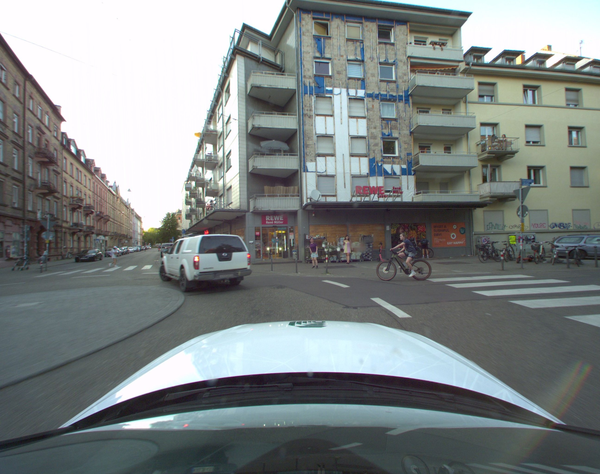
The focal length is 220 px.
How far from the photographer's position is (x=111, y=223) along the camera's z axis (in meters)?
58.7

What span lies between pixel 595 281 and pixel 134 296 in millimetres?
13626

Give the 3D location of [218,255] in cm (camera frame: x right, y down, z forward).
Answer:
(-251, 58, 657)

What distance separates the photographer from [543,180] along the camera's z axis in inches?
700

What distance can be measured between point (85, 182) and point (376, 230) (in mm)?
50809

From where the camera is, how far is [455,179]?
17642 millimetres

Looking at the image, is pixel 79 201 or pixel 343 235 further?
pixel 79 201

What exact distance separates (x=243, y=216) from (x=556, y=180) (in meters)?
24.5

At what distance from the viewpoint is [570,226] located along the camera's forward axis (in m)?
17.8

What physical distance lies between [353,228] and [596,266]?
11.2 m

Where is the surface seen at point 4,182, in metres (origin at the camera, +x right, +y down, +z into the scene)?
(-25.89, -4.50, 19.39)

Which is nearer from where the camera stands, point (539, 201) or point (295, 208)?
point (295, 208)

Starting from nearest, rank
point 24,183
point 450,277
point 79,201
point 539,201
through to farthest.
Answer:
point 450,277 < point 539,201 < point 24,183 < point 79,201

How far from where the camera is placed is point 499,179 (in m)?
17.3

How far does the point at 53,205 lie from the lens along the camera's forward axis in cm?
2807

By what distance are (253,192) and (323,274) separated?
29.1ft

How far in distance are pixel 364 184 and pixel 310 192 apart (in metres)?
3.99

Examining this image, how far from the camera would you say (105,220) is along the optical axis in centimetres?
5003

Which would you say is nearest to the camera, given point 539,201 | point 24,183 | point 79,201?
point 539,201

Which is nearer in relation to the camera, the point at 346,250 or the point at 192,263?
the point at 192,263

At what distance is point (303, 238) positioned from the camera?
584 inches

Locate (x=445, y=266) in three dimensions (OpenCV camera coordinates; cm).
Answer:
(690, 149, 1095)

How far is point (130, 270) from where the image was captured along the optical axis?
46.9 ft
